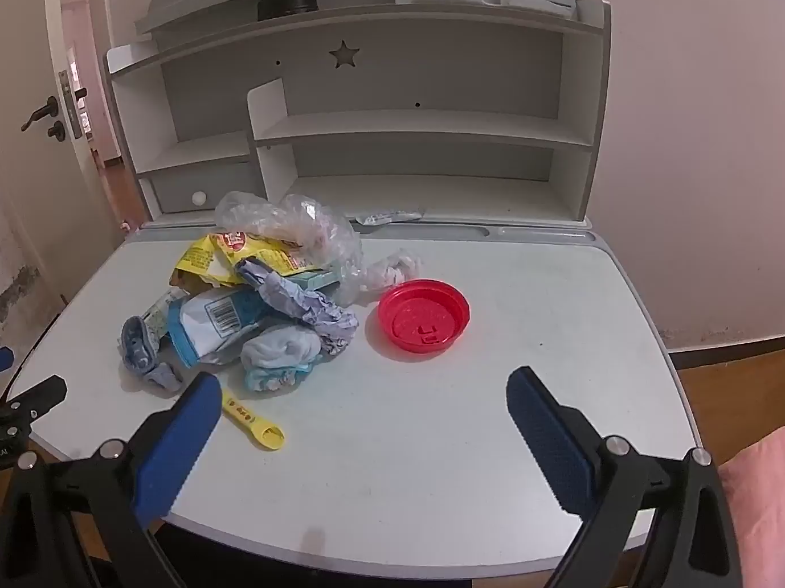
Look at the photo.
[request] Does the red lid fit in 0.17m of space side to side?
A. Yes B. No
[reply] A
